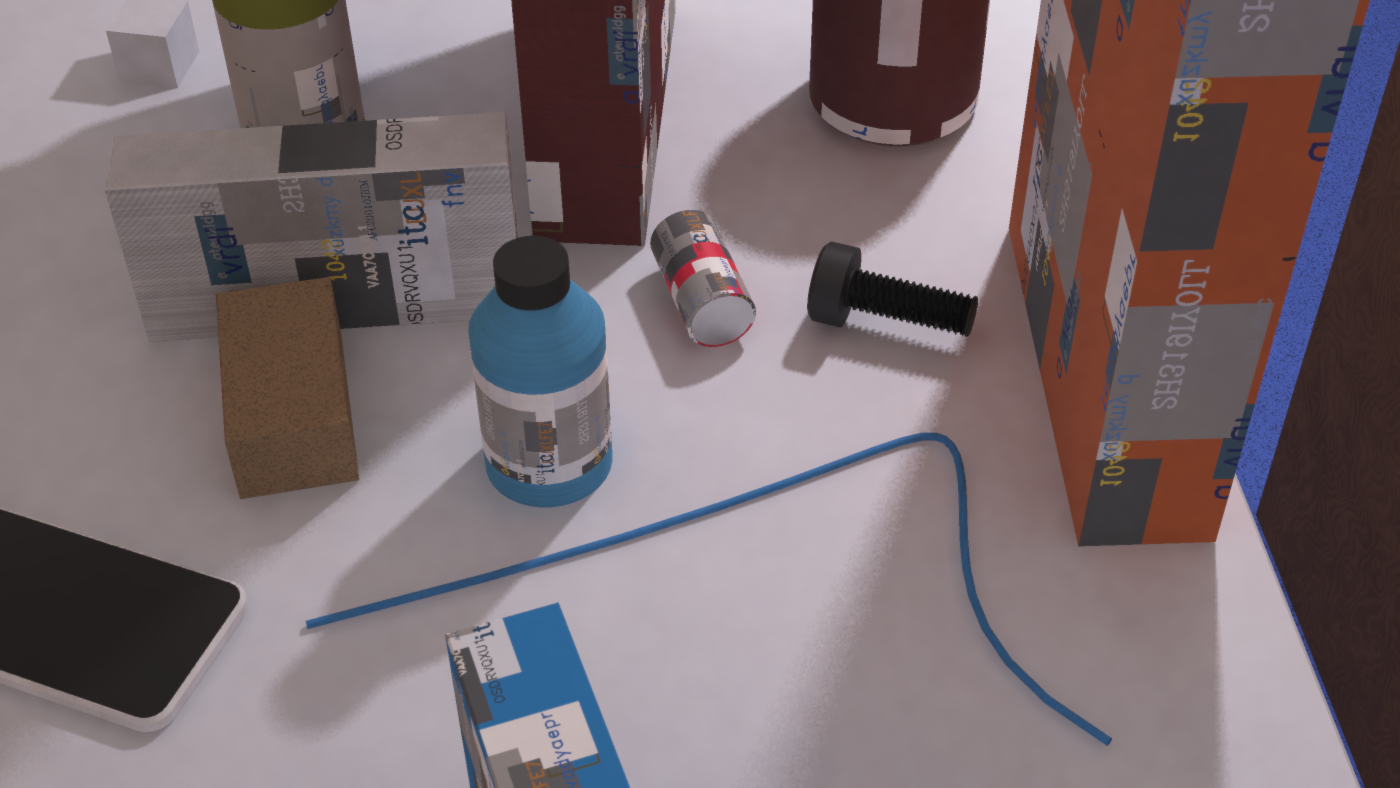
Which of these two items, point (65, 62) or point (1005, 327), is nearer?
point (1005, 327)

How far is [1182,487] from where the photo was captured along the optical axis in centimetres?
80.0

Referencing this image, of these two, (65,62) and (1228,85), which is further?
(65,62)

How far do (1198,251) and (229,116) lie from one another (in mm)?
544

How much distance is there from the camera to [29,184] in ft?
3.264

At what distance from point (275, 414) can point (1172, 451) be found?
37.1 centimetres

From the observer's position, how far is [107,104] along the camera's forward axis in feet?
3.412

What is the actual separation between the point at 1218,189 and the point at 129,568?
457 millimetres

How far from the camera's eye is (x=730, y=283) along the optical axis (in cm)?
89.4

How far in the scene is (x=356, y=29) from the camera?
1.085 meters

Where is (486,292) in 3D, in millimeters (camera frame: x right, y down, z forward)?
(-99, -47, 911)

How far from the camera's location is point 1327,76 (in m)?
0.653

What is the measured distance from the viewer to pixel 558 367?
786 millimetres

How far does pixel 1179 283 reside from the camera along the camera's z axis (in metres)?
0.718

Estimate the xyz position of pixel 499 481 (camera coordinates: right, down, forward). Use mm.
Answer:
(-86, 38, 843)

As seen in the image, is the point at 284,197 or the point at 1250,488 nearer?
the point at 284,197

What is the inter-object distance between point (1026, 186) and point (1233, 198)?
231mm
